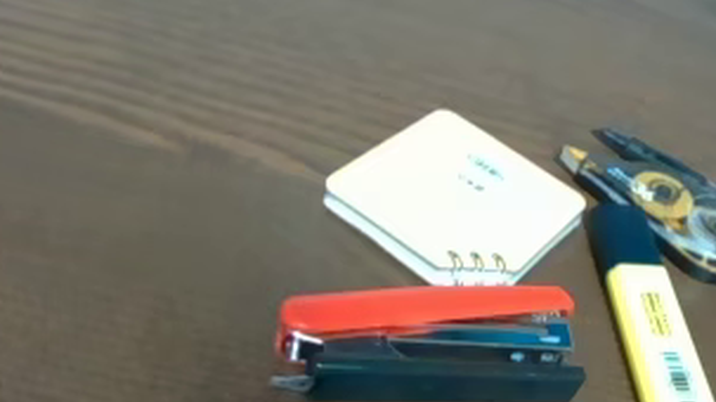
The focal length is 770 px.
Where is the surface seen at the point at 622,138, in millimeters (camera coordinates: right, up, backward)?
(127, 30, -359)

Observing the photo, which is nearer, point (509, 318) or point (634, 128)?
point (509, 318)

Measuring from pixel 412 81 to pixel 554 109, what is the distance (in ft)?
0.236

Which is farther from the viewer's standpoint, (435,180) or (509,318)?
(435,180)

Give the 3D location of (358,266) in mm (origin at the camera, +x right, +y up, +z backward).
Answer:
(1, -24, -289)

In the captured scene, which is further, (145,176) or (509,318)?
(145,176)

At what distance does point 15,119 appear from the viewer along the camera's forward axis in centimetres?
32.1

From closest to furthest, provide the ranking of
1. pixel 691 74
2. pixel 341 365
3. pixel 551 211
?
pixel 341 365 < pixel 551 211 < pixel 691 74

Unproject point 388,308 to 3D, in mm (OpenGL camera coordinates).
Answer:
(10, -35, -249)

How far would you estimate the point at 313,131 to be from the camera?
1.116 ft

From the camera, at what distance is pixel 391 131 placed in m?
0.348

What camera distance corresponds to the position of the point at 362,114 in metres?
0.353

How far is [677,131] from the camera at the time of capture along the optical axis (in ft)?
1.252

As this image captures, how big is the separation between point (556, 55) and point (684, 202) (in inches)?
4.94

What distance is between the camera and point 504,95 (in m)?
0.381

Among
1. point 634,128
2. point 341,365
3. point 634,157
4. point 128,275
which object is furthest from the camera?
point 634,128

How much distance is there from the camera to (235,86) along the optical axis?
354 millimetres

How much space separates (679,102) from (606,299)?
6.30 inches

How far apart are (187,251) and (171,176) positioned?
40 millimetres

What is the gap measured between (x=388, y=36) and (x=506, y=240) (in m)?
0.153

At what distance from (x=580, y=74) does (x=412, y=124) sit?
0.112 m

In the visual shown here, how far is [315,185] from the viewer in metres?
0.316

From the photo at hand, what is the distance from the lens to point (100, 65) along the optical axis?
351mm
